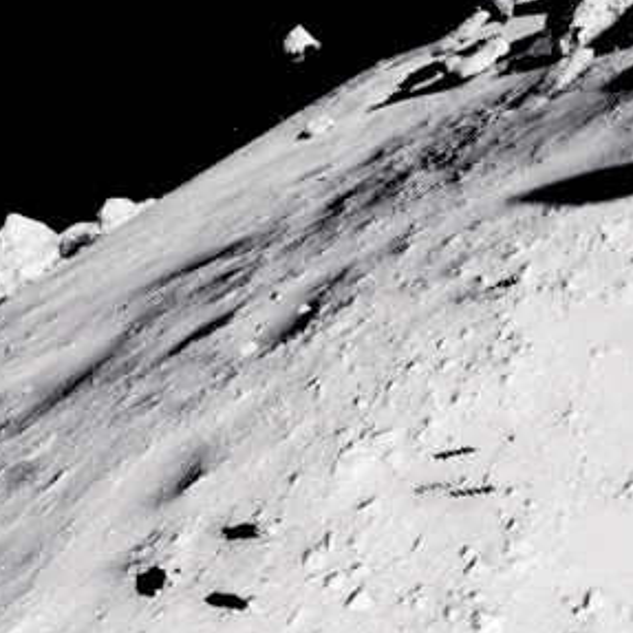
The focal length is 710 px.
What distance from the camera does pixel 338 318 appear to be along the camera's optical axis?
3950 mm

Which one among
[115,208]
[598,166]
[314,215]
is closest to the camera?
[598,166]

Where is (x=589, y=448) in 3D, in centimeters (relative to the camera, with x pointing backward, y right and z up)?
(-223, 92, -45)

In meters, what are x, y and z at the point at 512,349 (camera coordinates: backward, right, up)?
(-2.82, 0.82, -0.14)

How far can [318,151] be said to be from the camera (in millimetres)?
10092

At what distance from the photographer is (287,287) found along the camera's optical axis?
501 cm

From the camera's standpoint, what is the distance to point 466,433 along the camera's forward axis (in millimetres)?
2529

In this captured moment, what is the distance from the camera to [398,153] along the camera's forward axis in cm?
755

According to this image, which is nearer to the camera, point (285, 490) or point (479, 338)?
point (285, 490)

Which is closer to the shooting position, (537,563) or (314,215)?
(537,563)

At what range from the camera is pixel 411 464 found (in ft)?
8.26

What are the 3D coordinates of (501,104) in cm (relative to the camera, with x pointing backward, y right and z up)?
(-728, 197, 223)

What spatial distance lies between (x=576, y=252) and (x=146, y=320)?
151 inches

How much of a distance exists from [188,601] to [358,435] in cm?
83

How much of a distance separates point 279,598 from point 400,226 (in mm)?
3338

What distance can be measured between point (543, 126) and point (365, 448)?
13.6ft

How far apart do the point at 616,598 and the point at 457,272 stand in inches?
87.6

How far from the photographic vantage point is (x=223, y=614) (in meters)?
2.28

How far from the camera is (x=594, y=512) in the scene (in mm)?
2017

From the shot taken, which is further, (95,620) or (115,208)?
(115,208)

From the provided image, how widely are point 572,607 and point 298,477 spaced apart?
3.97 ft

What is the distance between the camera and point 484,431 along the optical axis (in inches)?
98.4

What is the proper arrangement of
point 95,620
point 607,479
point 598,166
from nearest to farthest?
1. point 607,479
2. point 95,620
3. point 598,166
